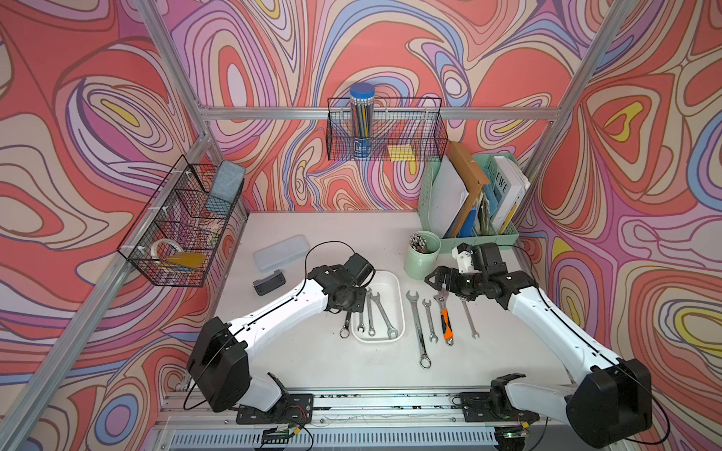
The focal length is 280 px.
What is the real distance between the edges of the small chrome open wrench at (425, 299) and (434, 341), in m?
0.135
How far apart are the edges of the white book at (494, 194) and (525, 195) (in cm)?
9.6
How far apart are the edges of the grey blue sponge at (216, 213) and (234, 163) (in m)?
0.157
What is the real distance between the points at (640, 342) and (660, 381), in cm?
8.5
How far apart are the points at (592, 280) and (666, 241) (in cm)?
22.5
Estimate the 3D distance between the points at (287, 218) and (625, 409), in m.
1.177
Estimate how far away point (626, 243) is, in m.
0.699
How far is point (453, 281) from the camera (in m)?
0.729
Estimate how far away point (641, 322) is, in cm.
66.4
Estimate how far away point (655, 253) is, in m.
0.629
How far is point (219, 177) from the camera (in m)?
0.818
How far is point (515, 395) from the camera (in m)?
0.619
